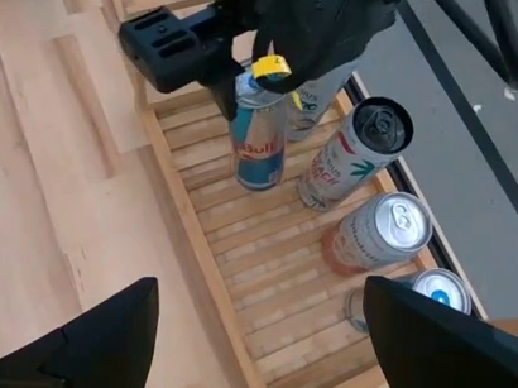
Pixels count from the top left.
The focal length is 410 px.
Moving your eyes upward from the bottom of the picture, which do you hit first: the silver can at (378, 236) or the blue can at (258, 132)? the silver can
If the image were wrongly displayed as its mirror image, which way would one look from the Spindrift can at (364, 147) to find the blue can at (258, 132), left or right? right
When shrinking the frame from the right edge only, which survives the crop longest, the blue can at (258, 132) or the Spindrift can at (364, 147)? the blue can
Turn the image upside down: which of the silver can at (378, 236) or the blue can at (258, 132) would now appear higher? the silver can
